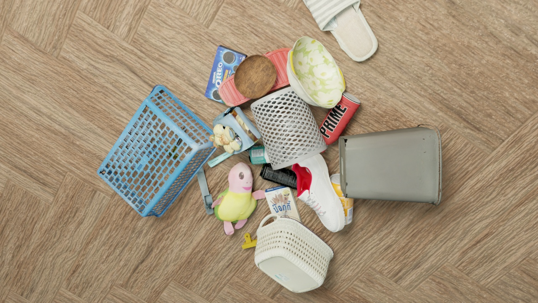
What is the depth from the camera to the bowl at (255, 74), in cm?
99.9
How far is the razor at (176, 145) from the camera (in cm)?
117.7
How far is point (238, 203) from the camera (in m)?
1.141
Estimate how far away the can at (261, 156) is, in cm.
113.3
